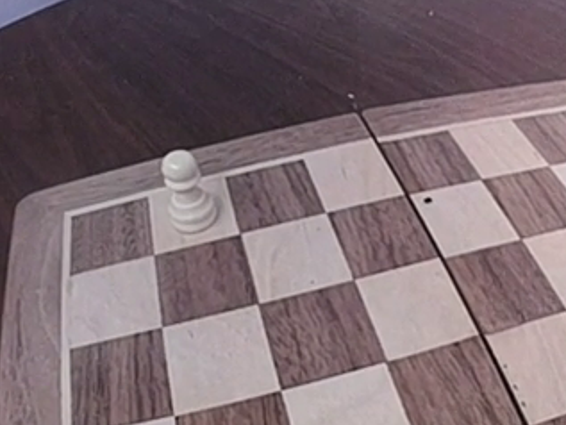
> In the actual world, the spot at 524,150 is how far from the spot at 554,34 (inches)?
6.5 inches
> Taking the spot at 524,150 as the reference, how far behind it is the spot at 359,59 in depth (inches)?
4.2 inches
> Which is closer to the camera if you compare the spot at 554,0 and the spot at 368,197?
The spot at 368,197
> Depth check: is the spot at 554,34 in front of the spot at 475,168 from the camera's point of view? (Y/N)
N
> Distance of the spot at 497,275 from the lens (inches)?
7.0 inches
> How far from the spot at 359,59 is the spot at 368,197 (inches)?
5.7 inches
> Find the real distance, not the image one, between the spot at 554,0 and the spot at 475,168. I need it in inches.
9.4 inches
